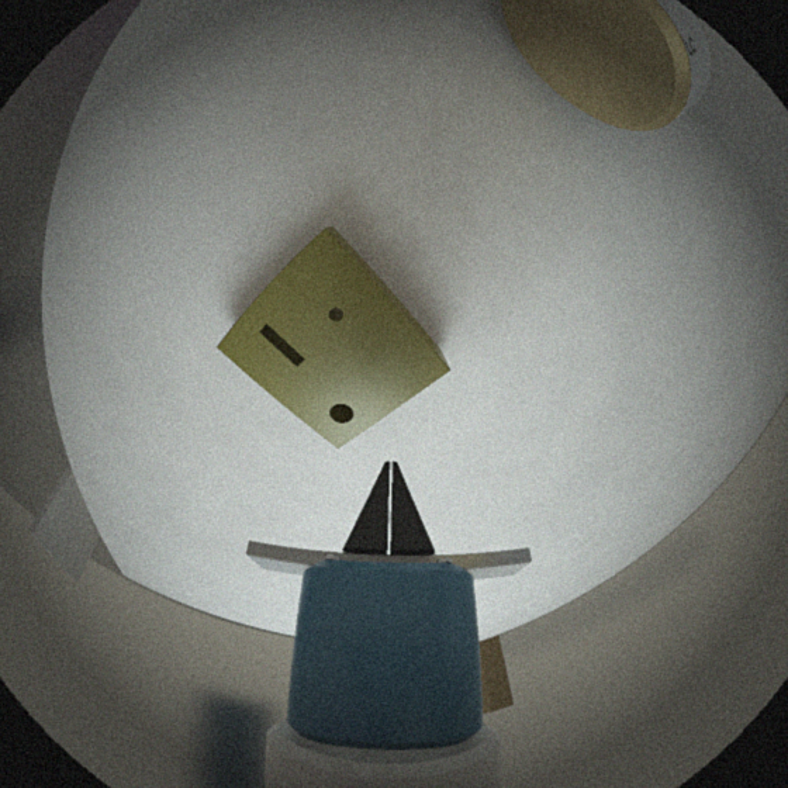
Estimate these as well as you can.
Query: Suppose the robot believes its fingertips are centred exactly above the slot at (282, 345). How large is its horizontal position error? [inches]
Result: 2.6 in
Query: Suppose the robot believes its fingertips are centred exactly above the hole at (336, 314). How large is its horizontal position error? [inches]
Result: 2.4 in
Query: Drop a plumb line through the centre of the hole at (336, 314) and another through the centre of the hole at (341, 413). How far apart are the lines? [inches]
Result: 2.0 in
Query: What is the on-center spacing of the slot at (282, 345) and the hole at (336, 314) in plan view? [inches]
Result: 1.1 in
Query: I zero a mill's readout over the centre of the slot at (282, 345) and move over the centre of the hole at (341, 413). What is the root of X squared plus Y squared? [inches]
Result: 1.7 in
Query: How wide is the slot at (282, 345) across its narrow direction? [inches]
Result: 0.2 in
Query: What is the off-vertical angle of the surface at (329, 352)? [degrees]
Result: 90 degrees
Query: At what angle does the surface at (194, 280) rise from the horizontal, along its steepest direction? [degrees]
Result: 0 degrees
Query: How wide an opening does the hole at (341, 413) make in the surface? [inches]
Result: 0.5 in
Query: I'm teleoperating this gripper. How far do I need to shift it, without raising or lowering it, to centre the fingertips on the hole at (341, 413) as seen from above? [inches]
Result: 1.0 in
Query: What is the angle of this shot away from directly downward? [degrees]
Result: 34 degrees
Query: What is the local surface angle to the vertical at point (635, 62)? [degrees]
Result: 0 degrees
